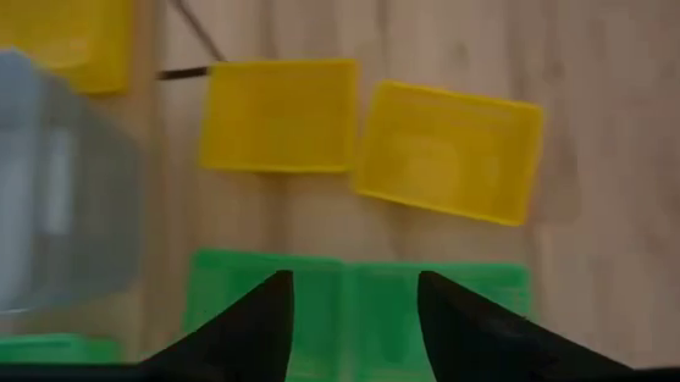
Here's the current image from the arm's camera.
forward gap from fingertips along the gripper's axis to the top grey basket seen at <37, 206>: 10.0 centimetres.
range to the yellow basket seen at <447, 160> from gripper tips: 33.2 centimetres.
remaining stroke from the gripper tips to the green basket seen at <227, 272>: 25.8 centimetres.
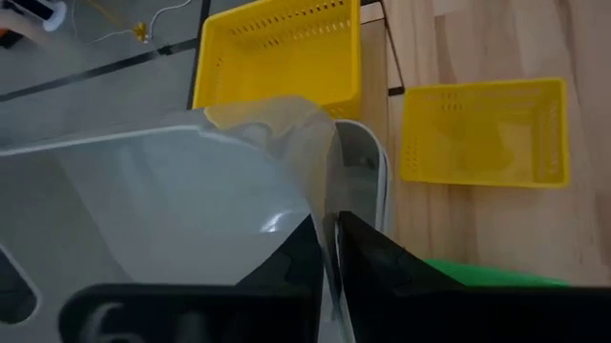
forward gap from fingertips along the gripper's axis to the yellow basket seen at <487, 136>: 26.3 centimetres.
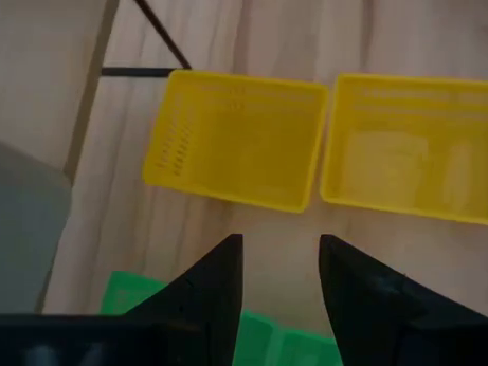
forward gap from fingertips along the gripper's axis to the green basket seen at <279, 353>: 10.2 centimetres.
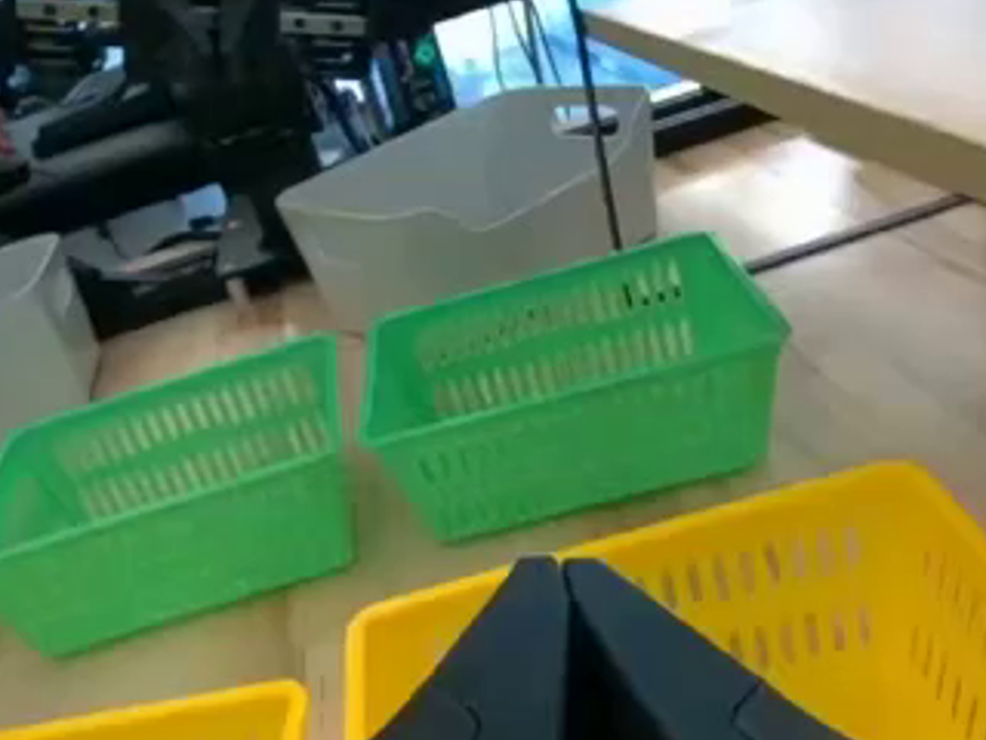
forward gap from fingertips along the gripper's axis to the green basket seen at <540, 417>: 23.0 centimetres.
